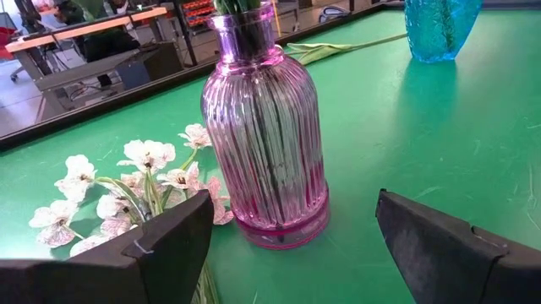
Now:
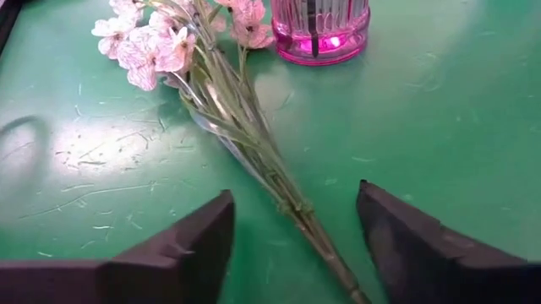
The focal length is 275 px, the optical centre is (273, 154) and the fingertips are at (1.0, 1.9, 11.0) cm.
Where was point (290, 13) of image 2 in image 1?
[251, 206]
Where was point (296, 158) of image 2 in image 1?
out of view
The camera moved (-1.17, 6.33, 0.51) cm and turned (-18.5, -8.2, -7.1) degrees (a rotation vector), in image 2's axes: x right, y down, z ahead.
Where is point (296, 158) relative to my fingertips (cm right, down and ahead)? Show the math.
Match in image 1: out of view, so can't triangulate
Estimated depth ≈ 12.8 cm
Right of the camera = (x − centre x) × depth / focal length = (296 − 273) × 12.8 / 275 = 1.1 cm
Down from the camera = (y − centre y) × depth / focal length = (158 − 154) × 12.8 / 275 = 0.2 cm
From the fingertips = (right, down, depth) − fingertips = (1.1, 0.2, 12.8) − (1.0, 1.9, 11.0) = (0.1, -1.7, 1.8) cm
Between the fingers? no
